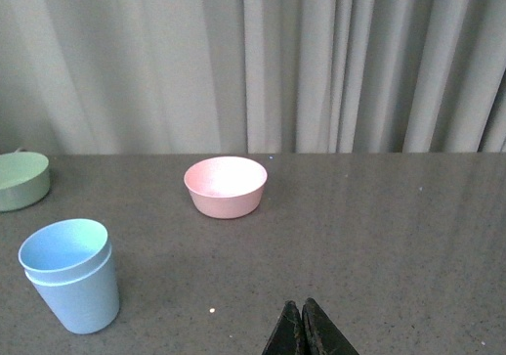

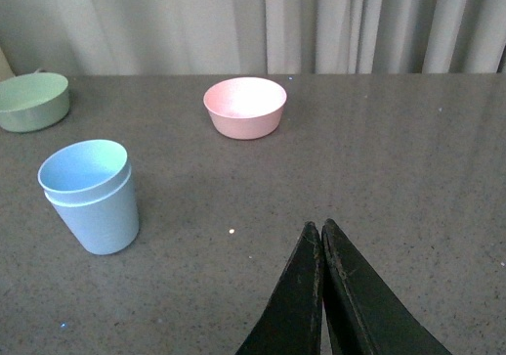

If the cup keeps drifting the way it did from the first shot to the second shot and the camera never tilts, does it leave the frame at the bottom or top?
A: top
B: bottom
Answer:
A
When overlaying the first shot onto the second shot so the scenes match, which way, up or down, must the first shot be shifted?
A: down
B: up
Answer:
B
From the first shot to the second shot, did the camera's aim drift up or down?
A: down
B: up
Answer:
A
